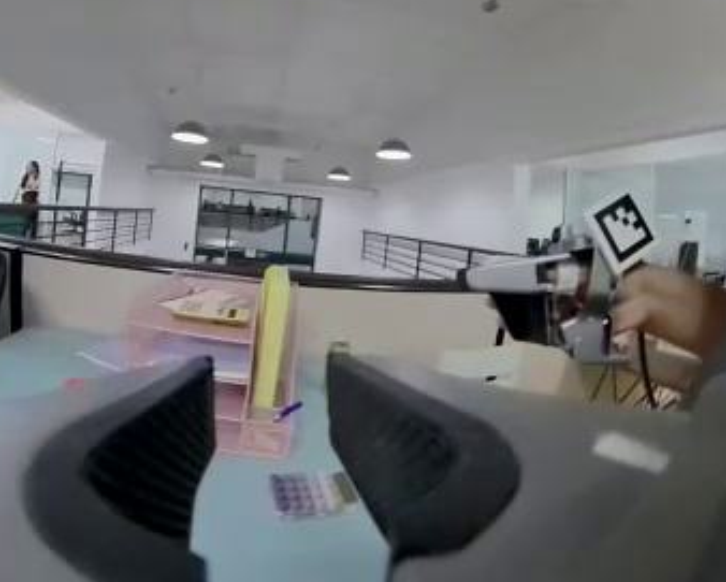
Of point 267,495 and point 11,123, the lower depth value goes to point 267,495.
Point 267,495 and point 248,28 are 4.0 metres apart.
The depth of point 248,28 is 2.6 metres.
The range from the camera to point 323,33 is 2.9 metres.
